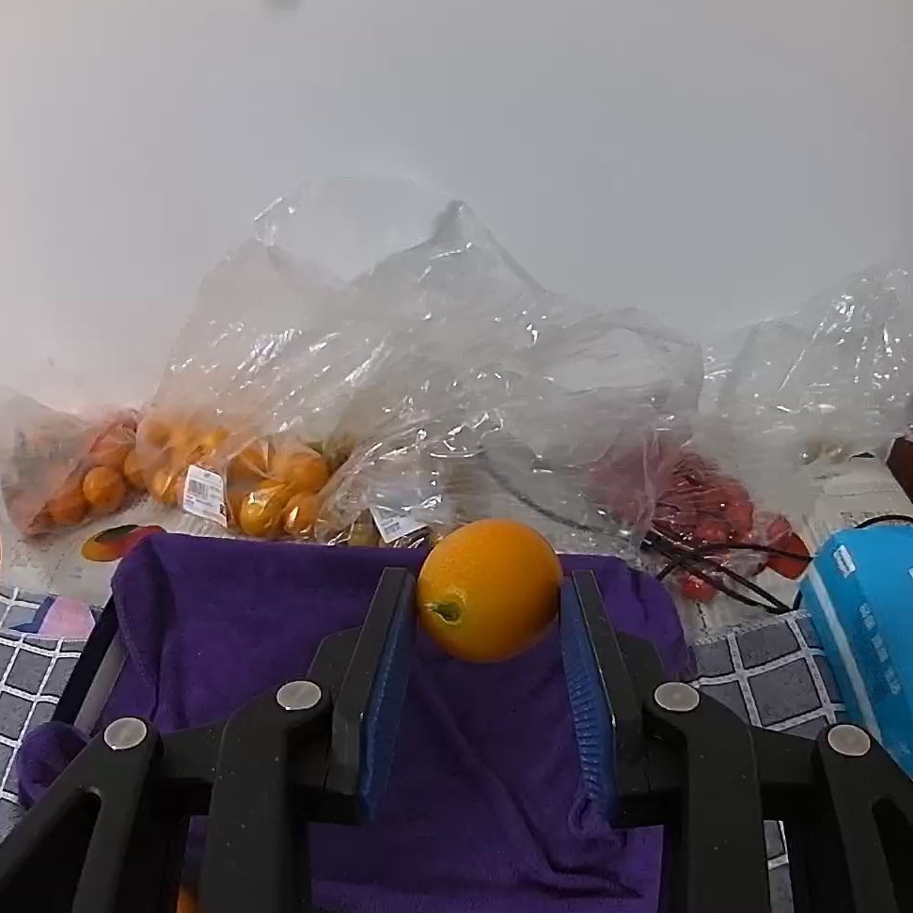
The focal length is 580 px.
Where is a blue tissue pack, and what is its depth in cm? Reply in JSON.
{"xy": [907, 654], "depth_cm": 22.5}
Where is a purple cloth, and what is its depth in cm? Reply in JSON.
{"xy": [484, 837], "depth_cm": 23.1}
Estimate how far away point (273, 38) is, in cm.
30.4
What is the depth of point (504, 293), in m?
0.388
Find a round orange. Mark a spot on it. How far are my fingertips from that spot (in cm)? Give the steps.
Where the fingertips would meet: pixel (494, 599), depth ≈ 12.9 cm
Round orange: pixel (489, 582), depth ≈ 11.2 cm
Ahead = object depth − fingertip depth = 11.2 − 12.9 = -1.7 cm
Right of the fingertips ≈ -0.1 cm
Down from the fingertips ≈ -0.8 cm
Straight-line distance = √(ahead² + right² + down²) = √((-1.7)² + (-0.1)² + (-0.8)²) = 1.9 cm
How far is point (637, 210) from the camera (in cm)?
38.2
